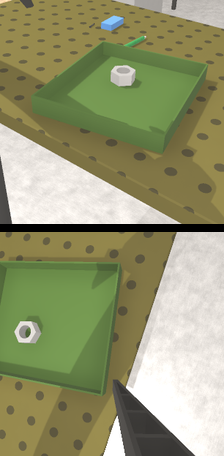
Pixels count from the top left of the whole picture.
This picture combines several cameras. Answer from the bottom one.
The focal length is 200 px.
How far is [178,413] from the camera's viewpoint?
113.7cm

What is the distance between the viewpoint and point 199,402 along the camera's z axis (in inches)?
44.37

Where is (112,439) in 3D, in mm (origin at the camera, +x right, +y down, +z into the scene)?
(-4, 531, 1177)

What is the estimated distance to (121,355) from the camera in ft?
1.133

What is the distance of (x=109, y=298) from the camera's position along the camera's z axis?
0.352 metres

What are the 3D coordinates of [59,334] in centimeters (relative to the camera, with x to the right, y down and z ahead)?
(-9.6, -1.8, 36.2)

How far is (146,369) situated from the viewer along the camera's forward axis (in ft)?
3.863

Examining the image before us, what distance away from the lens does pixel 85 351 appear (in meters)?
0.352

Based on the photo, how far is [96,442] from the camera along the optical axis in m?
0.341

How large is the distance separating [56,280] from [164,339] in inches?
35.35

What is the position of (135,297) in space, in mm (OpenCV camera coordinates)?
(38, -79, 349)

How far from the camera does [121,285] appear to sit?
35.4cm

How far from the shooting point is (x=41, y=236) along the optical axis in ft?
1.268
